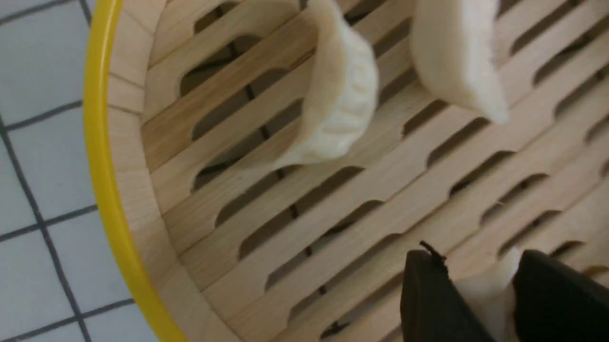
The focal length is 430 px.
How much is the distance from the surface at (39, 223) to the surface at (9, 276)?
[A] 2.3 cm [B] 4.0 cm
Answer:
A
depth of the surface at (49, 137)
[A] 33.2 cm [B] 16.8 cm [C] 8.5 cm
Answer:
B
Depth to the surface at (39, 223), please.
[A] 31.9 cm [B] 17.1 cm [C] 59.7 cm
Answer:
B
